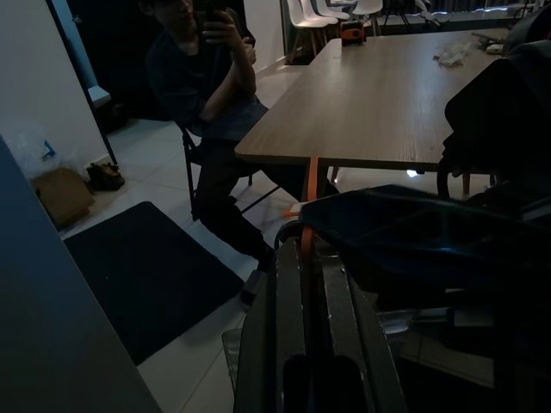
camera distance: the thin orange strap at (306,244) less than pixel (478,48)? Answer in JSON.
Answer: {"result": true}
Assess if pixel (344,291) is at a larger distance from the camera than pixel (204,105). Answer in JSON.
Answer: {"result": false}
